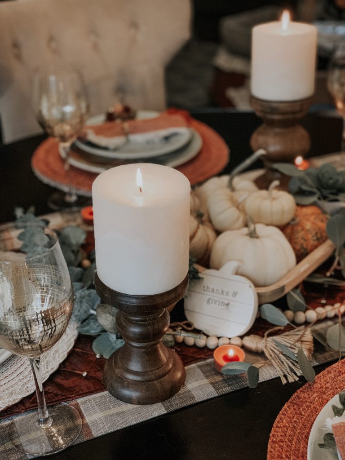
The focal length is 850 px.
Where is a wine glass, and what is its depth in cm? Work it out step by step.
Location: (60, 118)
Edge pixels: (56, 64), (69, 208)
Size in pixels = √((69 − 56)² + (208 − 64)²) = 145 px
True size ≈ 24.3 cm
Distance = focal length × true size / size in pixels = 850 × 24.3 / 145 = 142.4 cm
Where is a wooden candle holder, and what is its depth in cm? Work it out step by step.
Location: (142, 347)
Edge pixels: (140, 295), (145, 404)
Size in pixels = √((145 − 140)² + (404 − 295)²) = 109 px
True size ≈ 13.2 cm
Distance = focal length × true size / size in pixels = 850 × 13.2 / 109 = 102.9 cm
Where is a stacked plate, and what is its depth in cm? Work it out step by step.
Location: (134, 147)
Edge pixels: (59, 152), (202, 141)
Size in pixels = √((202 − 59)² + (152 − 141)²) = 143 px
True size ≈ 24.5 cm
Distance = focal length × true size / size in pixels = 850 × 24.5 / 143 = 145.6 cm
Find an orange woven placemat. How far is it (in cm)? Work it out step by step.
Location: (85, 179)
Edge pixels: (34, 170), (227, 154)
Size in pixels = √((227 − 34)² + (170 − 154)²) = 194 px
True size ≈ 33.5 cm
Distance = focal length × true size / size in pixels = 850 × 33.5 / 194 = 146.8 cm
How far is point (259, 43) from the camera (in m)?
1.328
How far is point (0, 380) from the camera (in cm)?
105.2
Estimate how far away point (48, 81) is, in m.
1.440
